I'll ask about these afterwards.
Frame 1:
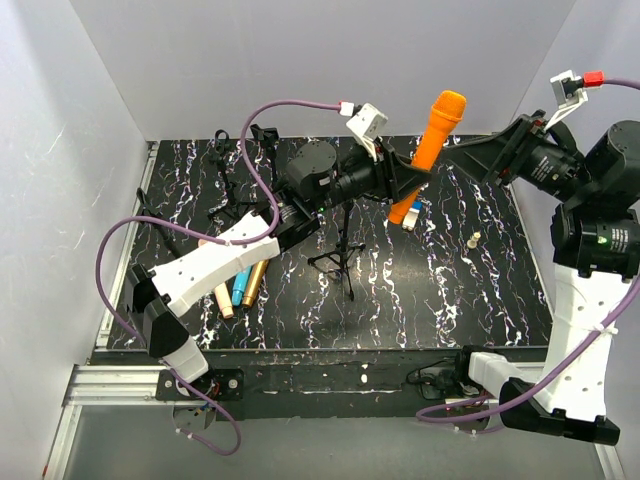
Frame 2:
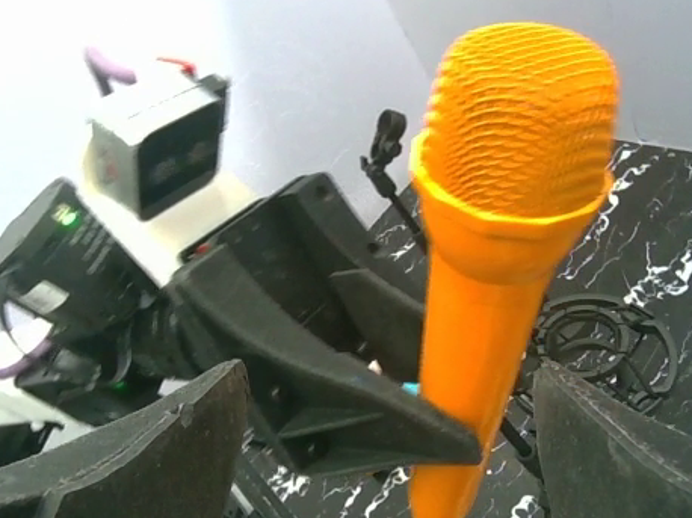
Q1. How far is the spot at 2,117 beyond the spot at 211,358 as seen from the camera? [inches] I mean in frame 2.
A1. 21.6 inches

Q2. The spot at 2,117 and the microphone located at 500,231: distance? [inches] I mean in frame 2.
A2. 31.7 inches

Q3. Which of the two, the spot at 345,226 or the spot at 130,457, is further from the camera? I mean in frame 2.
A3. the spot at 345,226

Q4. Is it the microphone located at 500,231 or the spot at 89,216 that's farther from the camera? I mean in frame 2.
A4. the spot at 89,216

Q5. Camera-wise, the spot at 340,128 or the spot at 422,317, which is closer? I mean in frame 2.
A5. the spot at 422,317

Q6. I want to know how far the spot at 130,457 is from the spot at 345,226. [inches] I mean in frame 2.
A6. 6.8 inches

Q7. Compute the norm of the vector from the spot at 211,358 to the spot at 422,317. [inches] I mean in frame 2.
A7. 3.3 inches

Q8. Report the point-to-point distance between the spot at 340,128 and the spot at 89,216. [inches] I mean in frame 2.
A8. 31.4 inches

